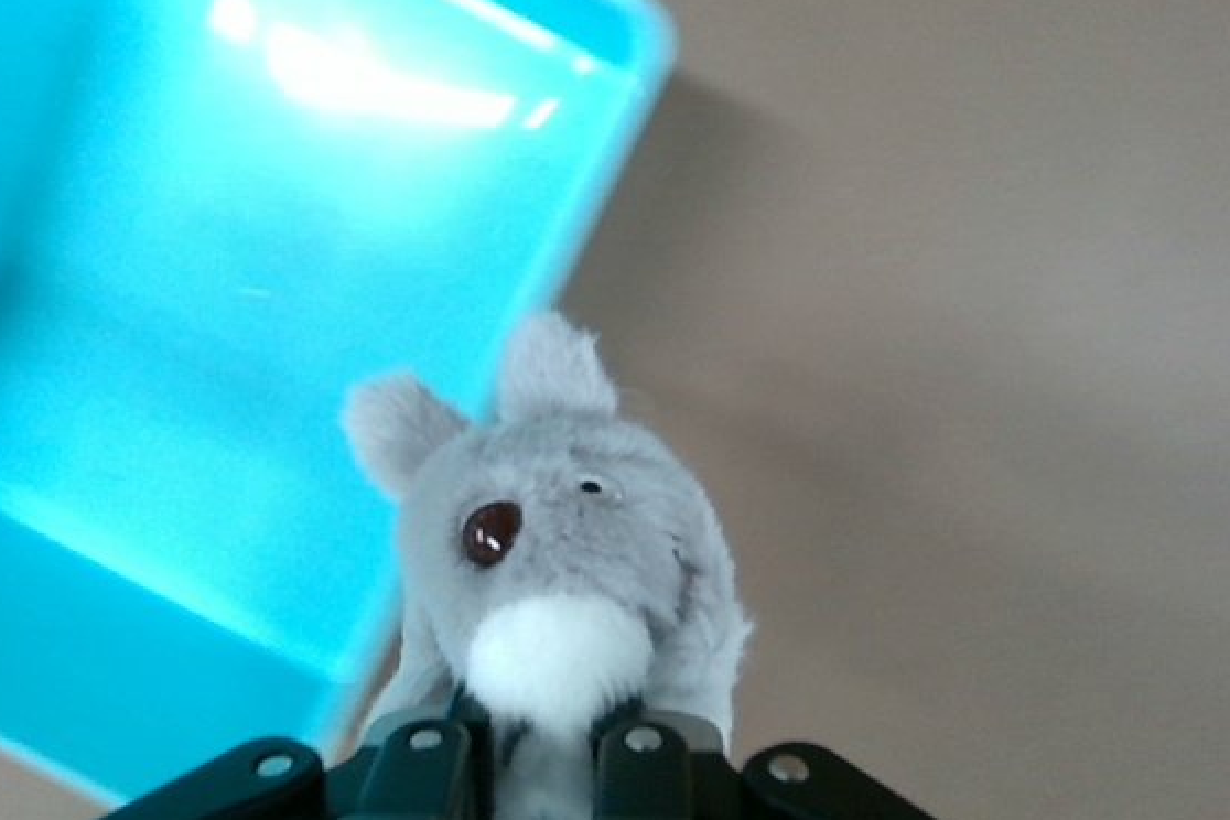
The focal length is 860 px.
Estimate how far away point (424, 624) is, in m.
0.146
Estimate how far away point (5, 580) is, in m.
0.363
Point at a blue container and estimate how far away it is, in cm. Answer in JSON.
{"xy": [261, 126], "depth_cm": 34.5}
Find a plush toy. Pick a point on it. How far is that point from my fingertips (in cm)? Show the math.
Where the fingertips would meet: pixel (555, 707), depth ≈ 16.4 cm
Plush toy: pixel (565, 556), depth ≈ 13.1 cm
Forward = object depth − fingertip depth = 13.1 − 16.4 = -3.3 cm
Right of the fingertips ≈ 0.4 cm
Down from the fingertips ≈ -3.6 cm
Straight-line distance = √(forward² + right² + down²) = √((-3.3)² + 0.4² + (-3.6)²) = 4.9 cm
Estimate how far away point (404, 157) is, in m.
0.343
